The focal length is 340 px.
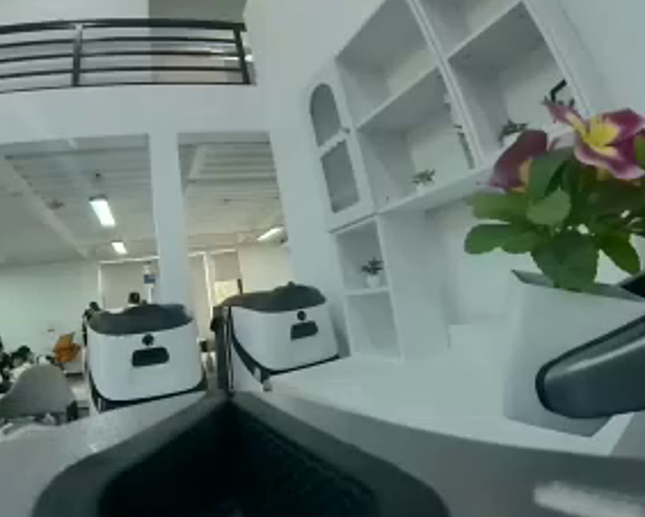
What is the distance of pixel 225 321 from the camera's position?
75.02 inches

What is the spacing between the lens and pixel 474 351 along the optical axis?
3.940ft

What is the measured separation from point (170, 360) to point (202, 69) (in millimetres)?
2469

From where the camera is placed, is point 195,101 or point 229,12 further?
point 229,12

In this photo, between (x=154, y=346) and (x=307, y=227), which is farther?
(x=307, y=227)

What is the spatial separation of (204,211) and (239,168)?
3.116 ft

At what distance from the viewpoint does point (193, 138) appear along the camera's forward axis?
245.5 cm

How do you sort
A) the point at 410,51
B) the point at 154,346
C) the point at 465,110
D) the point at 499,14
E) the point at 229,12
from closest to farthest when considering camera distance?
the point at 499,14 → the point at 465,110 → the point at 410,51 → the point at 154,346 → the point at 229,12

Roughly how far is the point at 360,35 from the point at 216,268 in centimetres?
390.1

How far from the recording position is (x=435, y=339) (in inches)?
49.27

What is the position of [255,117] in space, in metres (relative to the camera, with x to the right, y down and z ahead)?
(-0.504, -1.136, 2.615)

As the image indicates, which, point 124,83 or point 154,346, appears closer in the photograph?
point 154,346

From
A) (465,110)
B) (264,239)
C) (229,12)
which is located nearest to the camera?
(465,110)

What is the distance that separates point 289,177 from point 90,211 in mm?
2945

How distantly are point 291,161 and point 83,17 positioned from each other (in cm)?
253.8

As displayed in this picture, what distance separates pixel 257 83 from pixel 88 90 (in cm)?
139.1

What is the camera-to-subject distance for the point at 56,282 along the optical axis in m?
4.12

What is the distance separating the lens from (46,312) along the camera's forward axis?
157.87 inches

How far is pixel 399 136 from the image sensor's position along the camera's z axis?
133.3cm

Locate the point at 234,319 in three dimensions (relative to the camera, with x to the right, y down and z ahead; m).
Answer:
(-0.470, 0.341, 1.854)

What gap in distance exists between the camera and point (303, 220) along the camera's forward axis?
7.370 ft

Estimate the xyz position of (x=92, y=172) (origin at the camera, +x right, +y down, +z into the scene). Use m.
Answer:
(-2.235, -0.847, 2.832)

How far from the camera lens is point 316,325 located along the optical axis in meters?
1.84
